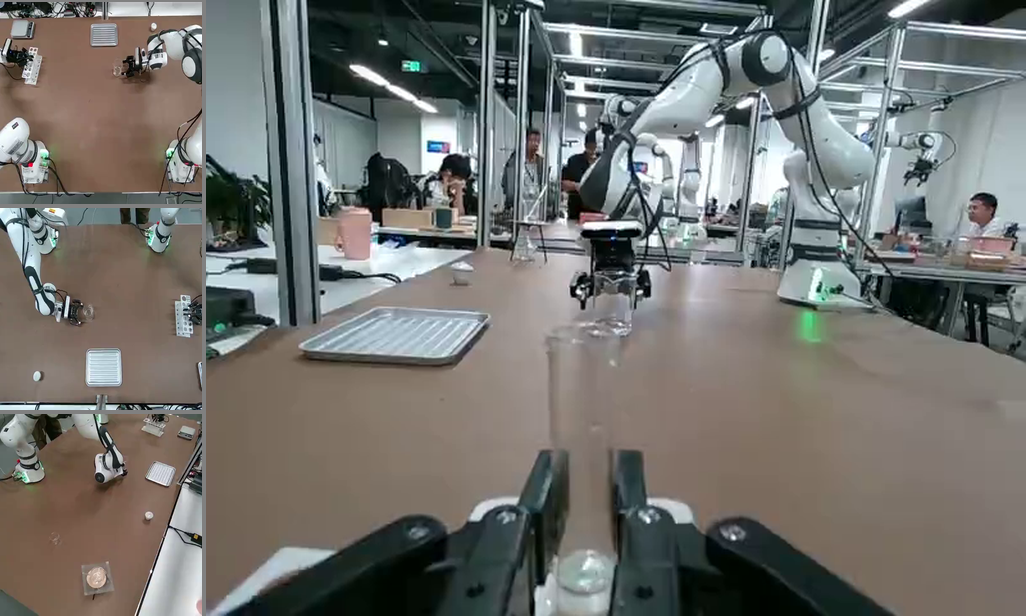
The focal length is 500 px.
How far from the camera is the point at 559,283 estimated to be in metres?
1.280

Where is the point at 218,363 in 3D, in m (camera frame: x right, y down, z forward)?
(-0.465, 0.057, 0.573)

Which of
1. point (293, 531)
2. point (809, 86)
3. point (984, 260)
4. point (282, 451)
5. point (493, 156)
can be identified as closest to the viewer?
point (293, 531)

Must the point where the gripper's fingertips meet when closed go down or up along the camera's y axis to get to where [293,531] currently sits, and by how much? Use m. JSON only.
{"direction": "down", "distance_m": 0.087}

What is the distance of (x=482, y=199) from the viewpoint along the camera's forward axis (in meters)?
1.911

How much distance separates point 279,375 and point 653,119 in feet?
2.506

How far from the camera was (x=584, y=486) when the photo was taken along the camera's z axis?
0.137 m

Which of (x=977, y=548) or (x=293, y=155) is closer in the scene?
(x=977, y=548)

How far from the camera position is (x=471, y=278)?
1.251 meters

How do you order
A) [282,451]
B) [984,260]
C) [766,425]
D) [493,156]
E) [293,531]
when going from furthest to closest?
[984,260] → [493,156] → [766,425] → [282,451] → [293,531]

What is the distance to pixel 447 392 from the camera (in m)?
0.548

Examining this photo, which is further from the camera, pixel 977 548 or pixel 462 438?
pixel 462 438

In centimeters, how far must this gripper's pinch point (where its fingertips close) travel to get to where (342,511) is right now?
26.6

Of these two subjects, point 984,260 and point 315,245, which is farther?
point 984,260

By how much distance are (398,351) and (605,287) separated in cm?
34.6

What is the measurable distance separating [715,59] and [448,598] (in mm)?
1101

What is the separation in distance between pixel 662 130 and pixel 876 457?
0.746 m

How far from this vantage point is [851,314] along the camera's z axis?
1.152m

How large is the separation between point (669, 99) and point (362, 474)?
868 mm

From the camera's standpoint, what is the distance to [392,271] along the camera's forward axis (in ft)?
4.325

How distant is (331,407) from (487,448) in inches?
7.04

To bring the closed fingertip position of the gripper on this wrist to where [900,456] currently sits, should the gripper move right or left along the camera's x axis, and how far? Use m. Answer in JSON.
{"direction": "right", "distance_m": 0.280}

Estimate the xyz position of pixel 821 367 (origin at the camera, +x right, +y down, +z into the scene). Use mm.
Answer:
(302, 78, 738)

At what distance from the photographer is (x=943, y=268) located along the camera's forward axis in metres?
2.823

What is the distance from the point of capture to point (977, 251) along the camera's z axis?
300.7cm

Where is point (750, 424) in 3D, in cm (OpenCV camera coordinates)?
(14.0, 11.5, 52.4)

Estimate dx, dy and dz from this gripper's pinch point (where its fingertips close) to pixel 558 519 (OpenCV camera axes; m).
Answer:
(-0.008, 0.006, -0.020)
